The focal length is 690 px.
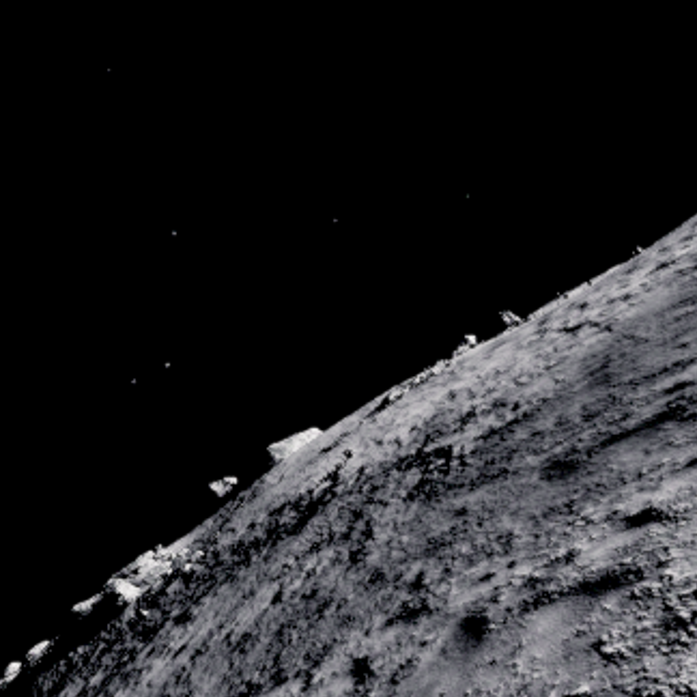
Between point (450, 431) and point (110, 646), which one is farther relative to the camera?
point (110, 646)

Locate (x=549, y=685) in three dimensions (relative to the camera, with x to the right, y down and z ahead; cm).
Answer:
(133, 224, 428)

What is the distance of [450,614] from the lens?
7443mm

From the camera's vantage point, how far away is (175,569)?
41995 millimetres

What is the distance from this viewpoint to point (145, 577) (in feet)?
140

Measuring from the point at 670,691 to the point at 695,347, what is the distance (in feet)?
28.9

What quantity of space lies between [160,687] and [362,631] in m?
8.79

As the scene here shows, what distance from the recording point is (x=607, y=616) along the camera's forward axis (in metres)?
4.62

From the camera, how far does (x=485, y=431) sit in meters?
16.5

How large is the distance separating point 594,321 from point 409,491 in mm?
7690

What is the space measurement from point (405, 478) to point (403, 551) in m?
6.27

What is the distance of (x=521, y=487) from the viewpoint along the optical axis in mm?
10498

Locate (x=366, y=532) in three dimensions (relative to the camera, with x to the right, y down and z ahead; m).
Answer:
(0.42, 4.40, 15.72)

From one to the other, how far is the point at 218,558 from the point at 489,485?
26.7 meters

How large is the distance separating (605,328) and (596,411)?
21.9 feet

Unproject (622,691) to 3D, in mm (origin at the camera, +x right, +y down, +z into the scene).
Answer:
(1532, 1932, 3610)

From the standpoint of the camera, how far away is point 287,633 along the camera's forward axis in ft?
41.2

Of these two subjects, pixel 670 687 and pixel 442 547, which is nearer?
pixel 670 687

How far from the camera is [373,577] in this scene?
11.9 m

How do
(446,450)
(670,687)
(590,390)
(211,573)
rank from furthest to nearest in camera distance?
1. (211,573)
2. (446,450)
3. (590,390)
4. (670,687)

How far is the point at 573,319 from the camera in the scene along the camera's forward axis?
23902 mm

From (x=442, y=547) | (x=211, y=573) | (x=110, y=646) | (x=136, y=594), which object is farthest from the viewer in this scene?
(x=136, y=594)

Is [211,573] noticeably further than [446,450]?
Yes
